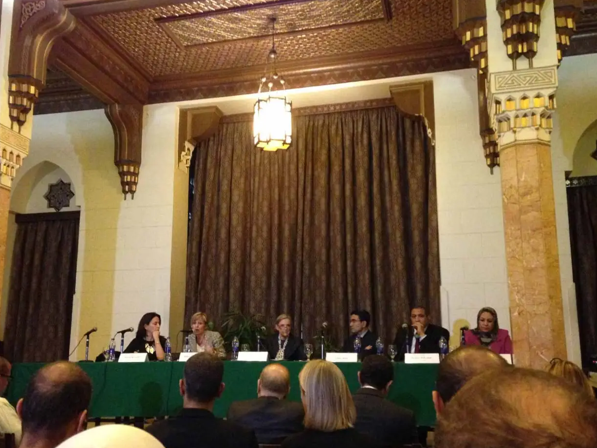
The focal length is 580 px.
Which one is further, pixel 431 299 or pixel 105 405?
pixel 431 299

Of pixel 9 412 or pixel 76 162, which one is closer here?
pixel 9 412

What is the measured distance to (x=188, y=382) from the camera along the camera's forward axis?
2657 millimetres

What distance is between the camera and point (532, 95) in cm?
495

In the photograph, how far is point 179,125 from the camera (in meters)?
8.48

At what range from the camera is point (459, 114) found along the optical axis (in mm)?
7407

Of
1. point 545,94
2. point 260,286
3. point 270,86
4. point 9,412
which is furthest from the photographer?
point 260,286

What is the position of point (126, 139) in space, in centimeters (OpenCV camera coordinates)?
(-245, -121, 822)

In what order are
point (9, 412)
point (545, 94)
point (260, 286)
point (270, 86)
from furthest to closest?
point (260, 286) → point (270, 86) → point (545, 94) → point (9, 412)

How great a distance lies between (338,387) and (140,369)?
3.02m

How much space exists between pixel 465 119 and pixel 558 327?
353cm

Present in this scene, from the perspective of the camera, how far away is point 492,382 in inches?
25.5

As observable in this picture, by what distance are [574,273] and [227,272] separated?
15.1 feet

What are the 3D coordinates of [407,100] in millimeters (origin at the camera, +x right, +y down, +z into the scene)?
(1435, -1632, 7755)

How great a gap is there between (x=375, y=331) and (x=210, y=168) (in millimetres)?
3449

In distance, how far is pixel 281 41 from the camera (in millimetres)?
7532

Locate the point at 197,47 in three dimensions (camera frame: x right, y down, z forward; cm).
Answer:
(-132, -232, 764)

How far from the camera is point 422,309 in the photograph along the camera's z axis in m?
6.20

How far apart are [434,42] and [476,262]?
286cm

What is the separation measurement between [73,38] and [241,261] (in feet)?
11.8

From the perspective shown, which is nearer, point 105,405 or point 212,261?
point 105,405

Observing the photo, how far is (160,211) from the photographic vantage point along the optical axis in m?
8.16

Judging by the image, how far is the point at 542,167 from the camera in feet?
15.9
